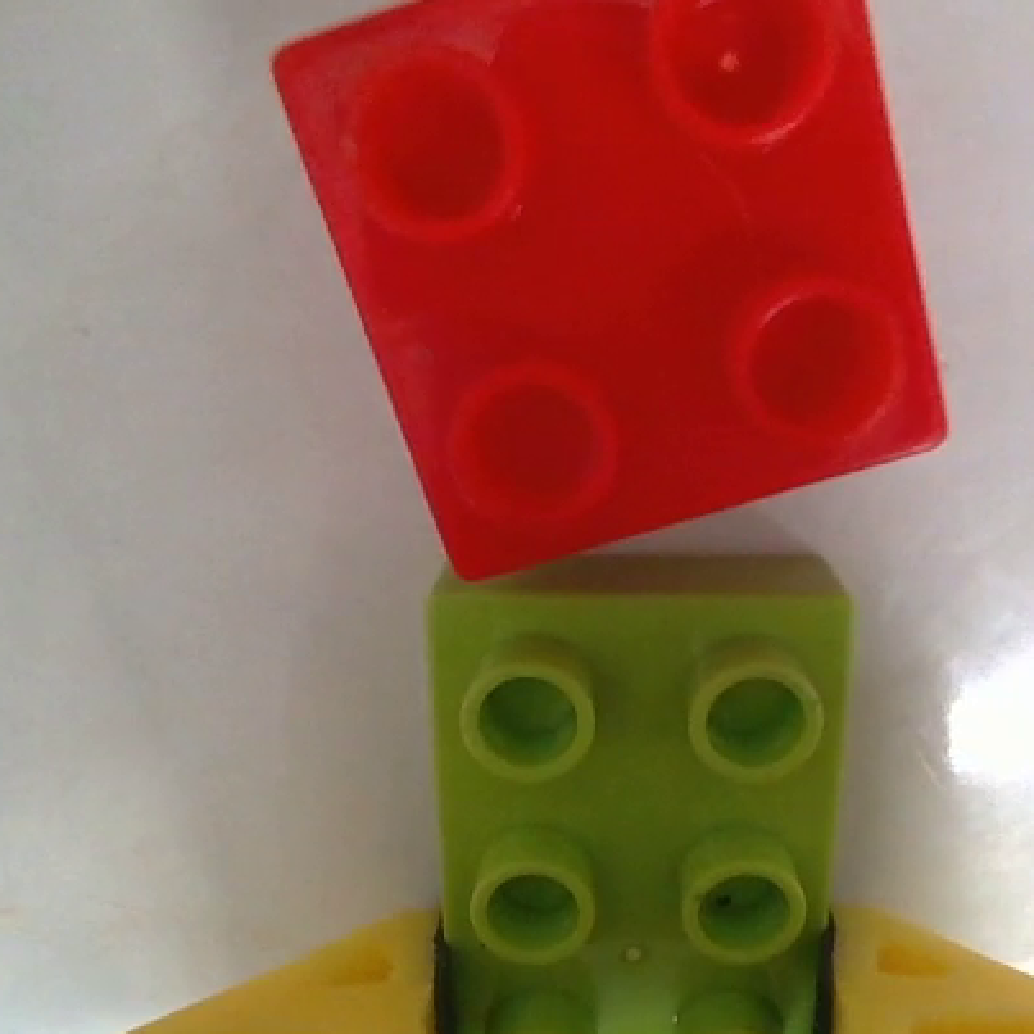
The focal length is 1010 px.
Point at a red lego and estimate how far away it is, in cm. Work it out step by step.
Pixel: (609, 196)
Edge pixels: (363, 314), (893, 159)
Apparent size = sqrt((893 - 363)^2 + (314 - 159)^2) = 552 px
Actual size: about 3.0 cm
Distance from the camera = focal length * actual size / apparent size = 1010 * 3.0 / 552 = 5.5 cm
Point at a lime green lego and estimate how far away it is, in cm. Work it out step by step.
Pixel: (645, 709)
Edge pixels: (445, 883), (830, 883)
Apparent size = 830 - 445 = 385 px
Actual size: about 3.1 cm
Distance from the camera = focal length * actual size / apparent size = 1010 * 3.1 / 385 = 8.1 cm
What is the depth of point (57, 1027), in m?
0.097
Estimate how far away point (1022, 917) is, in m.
0.094
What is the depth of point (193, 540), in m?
0.081
